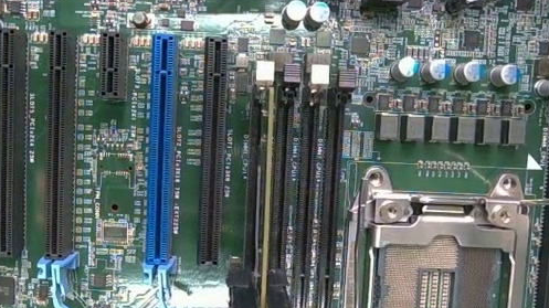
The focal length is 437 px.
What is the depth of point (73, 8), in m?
0.176
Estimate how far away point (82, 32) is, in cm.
17.7
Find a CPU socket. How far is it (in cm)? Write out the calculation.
Pixel: (439, 287)
Endpoints: (346, 260), (526, 271)
Size in pixels = √((526 − 346)² + (271 − 260)²) = 180 px
Physical size ≈ 7.7 cm
Distance from the camera = focal length × physical size ÷ size in pixels = 437 × 7.7 ÷ 180 = 18.7 cm
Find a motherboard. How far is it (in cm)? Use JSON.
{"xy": [113, 155], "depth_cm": 17.9}
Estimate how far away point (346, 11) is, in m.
0.177
